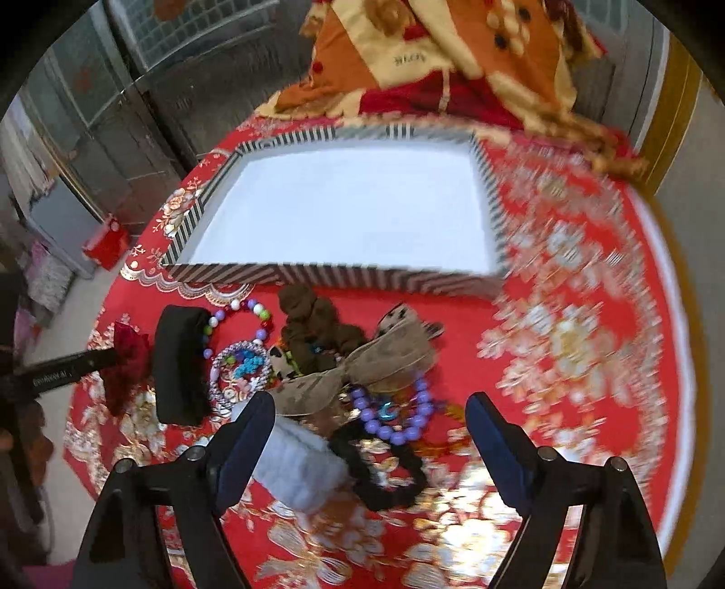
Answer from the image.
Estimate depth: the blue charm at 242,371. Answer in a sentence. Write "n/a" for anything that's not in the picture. I'd estimate 7.9 inches.
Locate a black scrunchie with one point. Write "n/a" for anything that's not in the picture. 385,475
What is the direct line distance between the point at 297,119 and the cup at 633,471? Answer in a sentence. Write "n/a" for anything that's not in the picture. n/a
